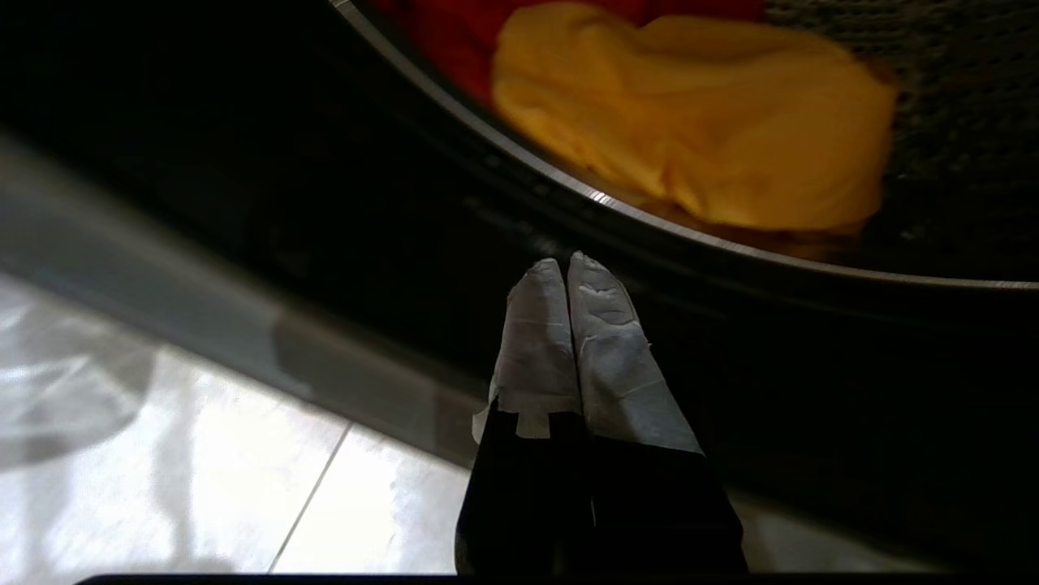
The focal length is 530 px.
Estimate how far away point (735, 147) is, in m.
0.21
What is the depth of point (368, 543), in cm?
51.4
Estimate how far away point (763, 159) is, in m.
0.21
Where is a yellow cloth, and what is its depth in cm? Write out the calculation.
Location: (723, 114)
Edges: (493, 88), (889, 145)
Size in pixels = √((889 - 493)² + (145 - 88)²) = 400 px
True size ≈ 15.9 cm
Depth = focal length · true size / size in pixels = 530 · 15.9 / 400 = 21.1 cm
